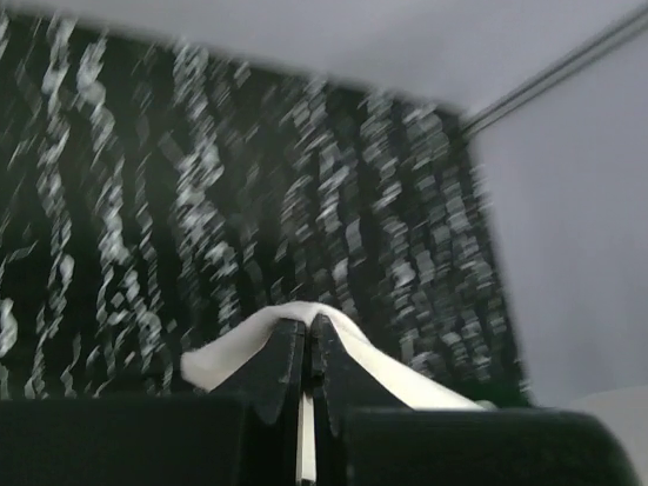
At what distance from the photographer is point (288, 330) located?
0.396 feet

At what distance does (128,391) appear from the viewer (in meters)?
0.50

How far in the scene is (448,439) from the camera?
0.03 metres

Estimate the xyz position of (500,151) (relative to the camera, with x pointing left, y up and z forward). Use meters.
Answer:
(-0.372, 0.193, 0.979)

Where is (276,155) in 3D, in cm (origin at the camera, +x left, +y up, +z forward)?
(7.2, 13.1, 69.9)

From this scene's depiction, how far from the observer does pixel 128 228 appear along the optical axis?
553 mm

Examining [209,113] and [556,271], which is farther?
[556,271]

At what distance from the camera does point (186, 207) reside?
1.969 ft

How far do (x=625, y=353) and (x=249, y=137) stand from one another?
28.13 inches

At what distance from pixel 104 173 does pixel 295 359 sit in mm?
540

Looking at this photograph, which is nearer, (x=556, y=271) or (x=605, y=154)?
(x=605, y=154)

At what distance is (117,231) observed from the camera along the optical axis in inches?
21.46

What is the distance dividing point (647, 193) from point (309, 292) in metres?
0.57

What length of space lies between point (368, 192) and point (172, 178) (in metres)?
0.32

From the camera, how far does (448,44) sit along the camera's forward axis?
0.77 metres

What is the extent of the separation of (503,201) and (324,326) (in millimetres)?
926

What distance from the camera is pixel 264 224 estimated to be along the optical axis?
65.4 cm

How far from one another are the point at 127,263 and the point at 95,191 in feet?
0.31

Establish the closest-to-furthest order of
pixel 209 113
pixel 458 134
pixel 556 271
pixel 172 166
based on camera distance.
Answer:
pixel 172 166 → pixel 209 113 → pixel 556 271 → pixel 458 134

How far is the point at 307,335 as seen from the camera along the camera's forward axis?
11.8 cm

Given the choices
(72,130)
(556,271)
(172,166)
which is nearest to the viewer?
(72,130)

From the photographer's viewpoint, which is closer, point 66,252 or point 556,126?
point 66,252

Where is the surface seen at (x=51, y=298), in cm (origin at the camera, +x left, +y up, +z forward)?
(29.8, -6.0, 48.9)
